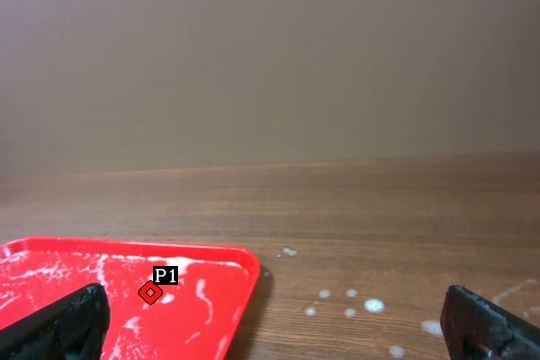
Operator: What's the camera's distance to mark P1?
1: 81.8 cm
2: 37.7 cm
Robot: 2
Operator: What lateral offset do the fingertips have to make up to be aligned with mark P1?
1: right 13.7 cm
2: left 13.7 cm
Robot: 2
